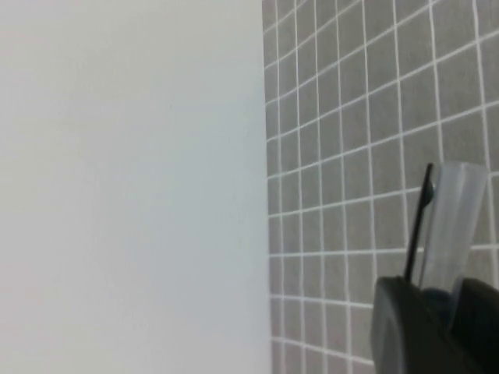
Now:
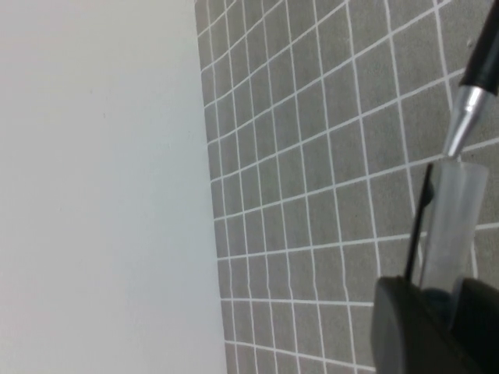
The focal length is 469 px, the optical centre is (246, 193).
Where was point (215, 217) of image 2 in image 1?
[270, 214]
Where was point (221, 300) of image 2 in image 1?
[271, 297]
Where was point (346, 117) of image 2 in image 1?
[423, 121]
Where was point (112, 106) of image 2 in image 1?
[178, 98]
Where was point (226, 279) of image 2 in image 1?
[277, 276]
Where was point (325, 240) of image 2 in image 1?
[390, 245]
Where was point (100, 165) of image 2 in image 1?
[164, 155]
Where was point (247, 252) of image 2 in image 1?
[302, 251]
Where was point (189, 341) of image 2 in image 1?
[237, 334]
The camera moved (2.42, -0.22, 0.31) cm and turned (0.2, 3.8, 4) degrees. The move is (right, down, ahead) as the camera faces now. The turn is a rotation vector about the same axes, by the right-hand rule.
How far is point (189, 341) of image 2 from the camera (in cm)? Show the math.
Match in image 1: (237, 334)
Lens distortion: small
With the camera's turn undone = (237, 334) rotated by (-0.2, -3.8, -4) degrees = (216, 338)
Disparity in x = 216 − 189 = 27 px
Pixels from centre = 216 − 246 = -30 px
Depth = (focal length × move right − pixels from centre × move ahead) ÷ disparity = (469 × 2.42 − (-30) × 0.31) ÷ 27 = (1134.98 − (-9.3)) ÷ 27 = 1144.28 ÷ 27 = 42.4 cm
